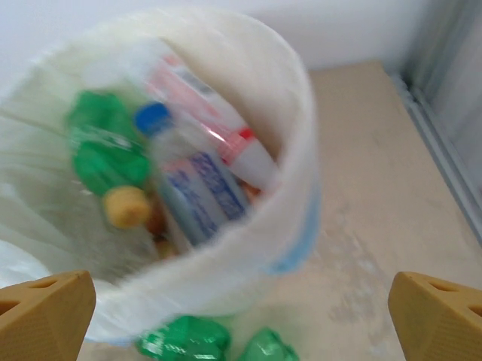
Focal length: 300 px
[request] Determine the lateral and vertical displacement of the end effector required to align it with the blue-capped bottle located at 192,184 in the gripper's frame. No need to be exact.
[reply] 40mm left / 39mm down
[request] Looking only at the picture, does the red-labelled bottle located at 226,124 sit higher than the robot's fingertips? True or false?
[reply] True
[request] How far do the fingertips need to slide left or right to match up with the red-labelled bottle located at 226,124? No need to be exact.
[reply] 15mm left
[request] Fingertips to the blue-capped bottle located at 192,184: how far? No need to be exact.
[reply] 151mm
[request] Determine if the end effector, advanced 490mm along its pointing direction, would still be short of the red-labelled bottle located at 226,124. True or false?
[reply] False
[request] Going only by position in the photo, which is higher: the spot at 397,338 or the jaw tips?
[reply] The jaw tips
